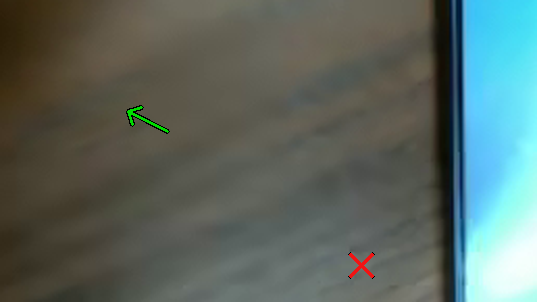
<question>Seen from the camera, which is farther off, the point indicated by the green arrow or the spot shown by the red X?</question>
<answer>The farther one is the spot shown by the red X.</answer>
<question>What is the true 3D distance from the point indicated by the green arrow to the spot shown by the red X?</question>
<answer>About 6.2 centimeters apart.</answer>
